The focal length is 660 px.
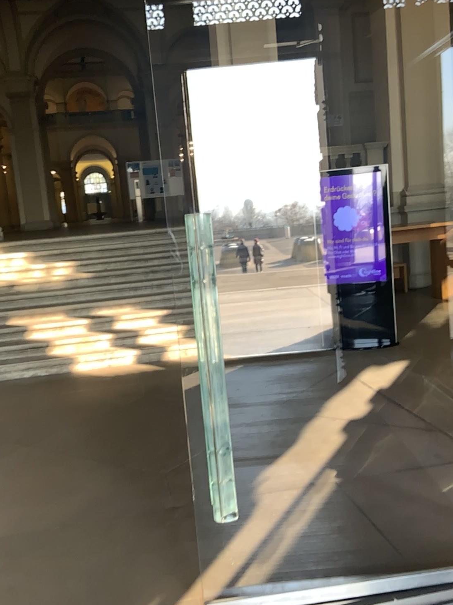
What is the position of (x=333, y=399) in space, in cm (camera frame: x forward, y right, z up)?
(499, 80, -72)

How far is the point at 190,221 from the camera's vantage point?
2421 millimetres

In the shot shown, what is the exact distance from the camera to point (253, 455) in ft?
13.6

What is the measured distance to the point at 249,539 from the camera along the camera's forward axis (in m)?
3.11

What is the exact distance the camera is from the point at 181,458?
420 centimetres

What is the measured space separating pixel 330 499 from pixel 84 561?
127cm

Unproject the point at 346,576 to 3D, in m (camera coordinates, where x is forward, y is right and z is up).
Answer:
(2.74, 0.49, -1.12)

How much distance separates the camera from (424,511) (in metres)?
3.27

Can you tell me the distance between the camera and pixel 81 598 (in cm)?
275

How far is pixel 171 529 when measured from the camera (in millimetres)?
3273

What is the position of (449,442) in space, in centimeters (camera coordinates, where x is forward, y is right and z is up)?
(406, 135, -85)

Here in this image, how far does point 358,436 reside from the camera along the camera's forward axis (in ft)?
14.0

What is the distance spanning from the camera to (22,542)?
325 centimetres
